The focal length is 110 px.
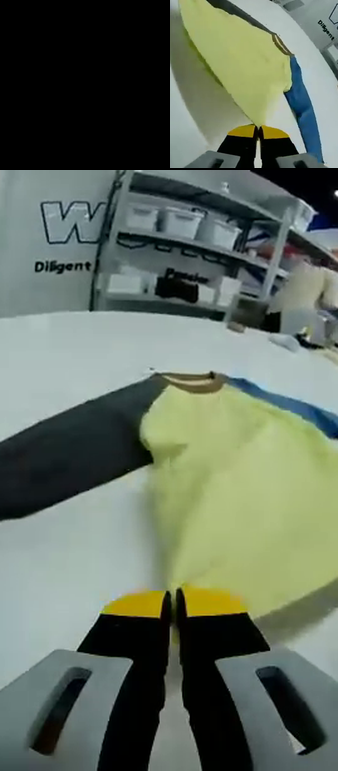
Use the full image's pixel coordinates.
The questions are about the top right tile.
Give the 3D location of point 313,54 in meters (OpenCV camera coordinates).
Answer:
(0.412, -0.195, 0.691)

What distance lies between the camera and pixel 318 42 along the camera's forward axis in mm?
2139

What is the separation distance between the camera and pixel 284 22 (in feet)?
2.205

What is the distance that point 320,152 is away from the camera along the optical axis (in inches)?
11.11

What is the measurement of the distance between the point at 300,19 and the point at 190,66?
8.967 feet

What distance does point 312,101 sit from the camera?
39.1 centimetres

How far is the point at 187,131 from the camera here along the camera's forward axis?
145mm

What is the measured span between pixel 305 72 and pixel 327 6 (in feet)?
7.904

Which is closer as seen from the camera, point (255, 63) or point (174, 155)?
point (174, 155)

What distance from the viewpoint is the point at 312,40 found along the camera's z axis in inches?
86.89

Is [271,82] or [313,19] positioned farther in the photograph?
[313,19]

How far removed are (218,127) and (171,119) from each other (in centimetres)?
8.0

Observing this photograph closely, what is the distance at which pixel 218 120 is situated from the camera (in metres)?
0.182

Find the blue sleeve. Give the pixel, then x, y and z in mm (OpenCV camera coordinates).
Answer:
[305, 111], at (161, 89, 328)

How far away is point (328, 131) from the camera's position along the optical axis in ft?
1.227

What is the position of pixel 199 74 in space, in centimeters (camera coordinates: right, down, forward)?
(-10.3, -1.6, 19.8)

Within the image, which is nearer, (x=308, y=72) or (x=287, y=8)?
(x=308, y=72)

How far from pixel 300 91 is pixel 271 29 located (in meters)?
0.314
